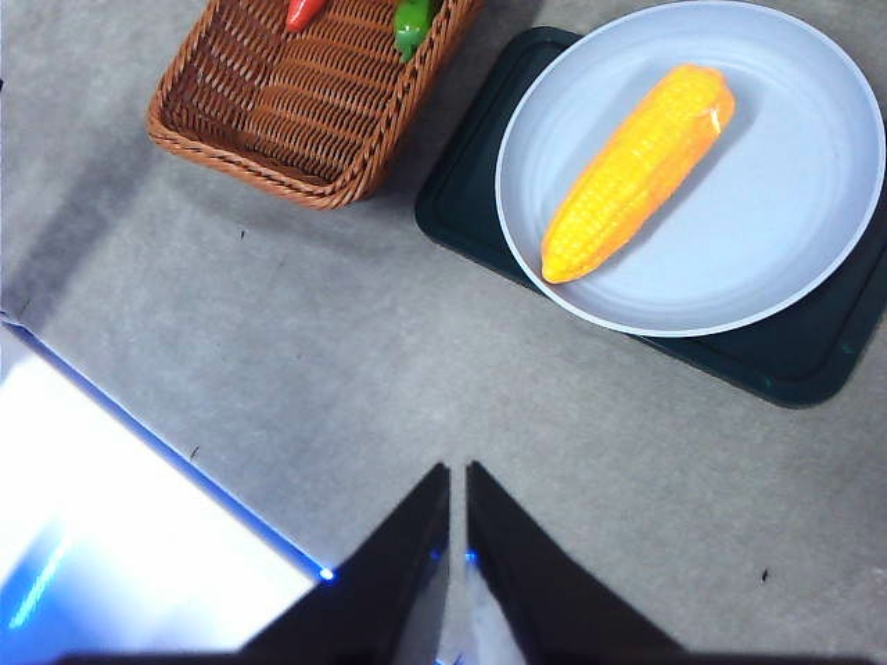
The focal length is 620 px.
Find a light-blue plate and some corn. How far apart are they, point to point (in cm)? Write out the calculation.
Light-blue plate: pixel (819, 236), depth ≈ 32.2 cm
Corn: pixel (634, 172), depth ≈ 32.7 cm
Difference in the image plane ≈ 10.0 cm
Depth difference = 32.7 - 32.2 = 0.5 cm
Total distance = sqrt(difference in the image plane^2 + depth difference^2) = sqrt(10.0^2 + 0.5^2) = 10.0 cm
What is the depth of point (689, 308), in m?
0.337
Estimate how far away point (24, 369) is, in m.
0.491
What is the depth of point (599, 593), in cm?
7.5
